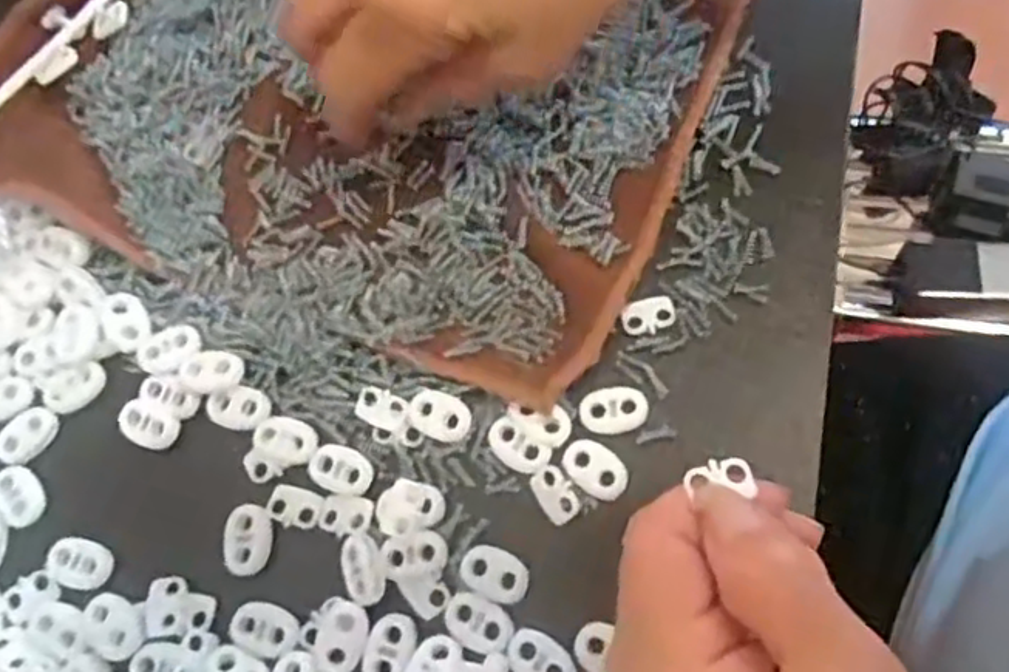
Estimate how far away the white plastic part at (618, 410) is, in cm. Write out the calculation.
Edge pixels: (578, 410), (649, 410)
Real size ~ 2.4 cm
Size in the image = 649 - 578 = 71 px
Focal length ~ 880 px
Distance = focal length * real size / size in the image = 880 * 2.4 / 71 = 29.7 cm
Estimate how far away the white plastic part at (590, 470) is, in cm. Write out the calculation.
Edge pixels: (567, 446), (624, 491)
Real size ~ 2.4 cm
Size in the image = sqrt((624 - 567)**2 + (491 - 446)**2) = 73 px
Distance = focal length * real size / size in the image = 880 * 2.4 / 73 = 28.9 cm
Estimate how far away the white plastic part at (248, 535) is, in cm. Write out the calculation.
Edge pixels: (248, 504), (248, 576)
Real size ~ 2.4 cm
Size in the image = 576 - 504 = 72 px
Distance = focal length * real size / size in the image = 880 * 2.4 / 72 = 29.3 cm
